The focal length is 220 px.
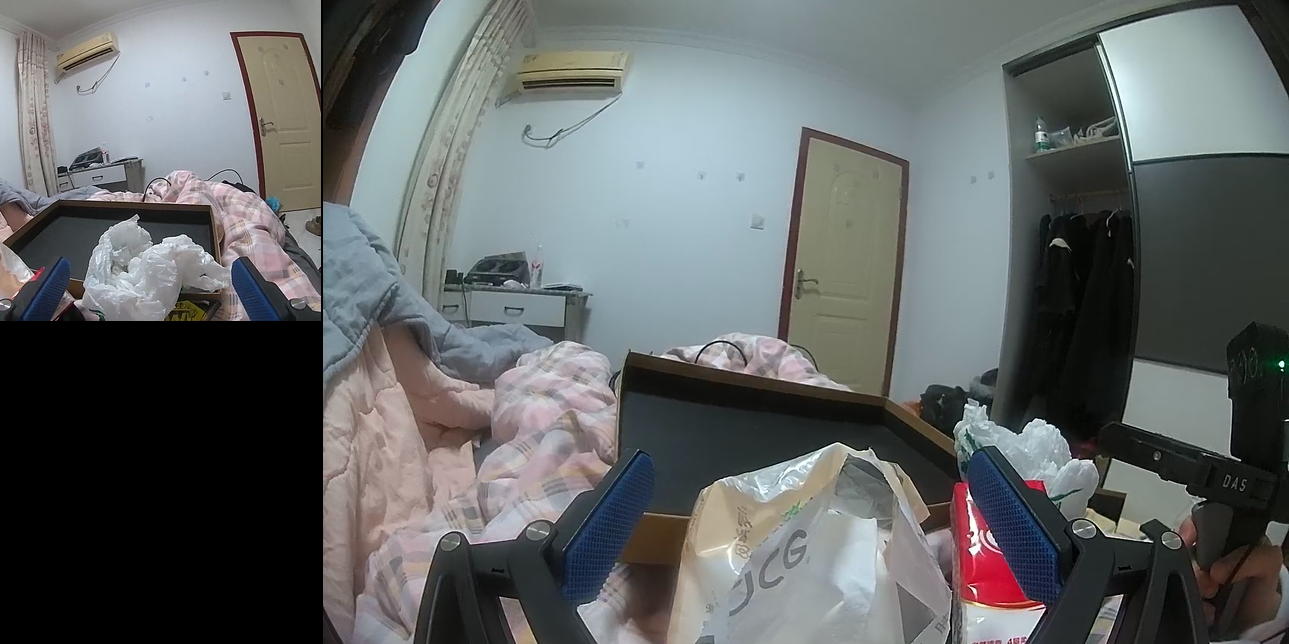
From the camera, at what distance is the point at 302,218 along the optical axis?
5.324 feet

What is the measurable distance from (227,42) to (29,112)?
6.526 ft

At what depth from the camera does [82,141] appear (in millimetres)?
2323

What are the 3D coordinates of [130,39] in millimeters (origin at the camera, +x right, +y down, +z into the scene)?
(-301, -1345, 2140)

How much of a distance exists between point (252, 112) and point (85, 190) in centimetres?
160.9

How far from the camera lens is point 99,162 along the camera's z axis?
2016mm

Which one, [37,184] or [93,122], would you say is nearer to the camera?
[37,184]

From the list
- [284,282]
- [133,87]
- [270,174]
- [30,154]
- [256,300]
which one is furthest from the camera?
[133,87]

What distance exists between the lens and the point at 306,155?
1.80 m

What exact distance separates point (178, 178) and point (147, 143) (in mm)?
1591

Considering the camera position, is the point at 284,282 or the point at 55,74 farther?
the point at 55,74

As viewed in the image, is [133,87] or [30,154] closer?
[30,154]

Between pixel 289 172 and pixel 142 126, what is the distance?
1503mm

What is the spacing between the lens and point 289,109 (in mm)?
1818

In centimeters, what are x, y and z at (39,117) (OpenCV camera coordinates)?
(-111.9, -45.5, 183.2)

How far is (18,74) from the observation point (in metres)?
1.70

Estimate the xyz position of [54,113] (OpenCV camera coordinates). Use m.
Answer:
(-1.256, -0.610, 2.390)

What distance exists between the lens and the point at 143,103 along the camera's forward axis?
7.070ft

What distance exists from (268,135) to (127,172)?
1344mm

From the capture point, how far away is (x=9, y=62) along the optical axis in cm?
158.5

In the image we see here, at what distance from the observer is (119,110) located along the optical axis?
221.1 cm

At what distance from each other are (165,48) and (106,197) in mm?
1882

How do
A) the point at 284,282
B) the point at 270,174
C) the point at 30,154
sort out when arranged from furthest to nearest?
the point at 270,174 → the point at 30,154 → the point at 284,282
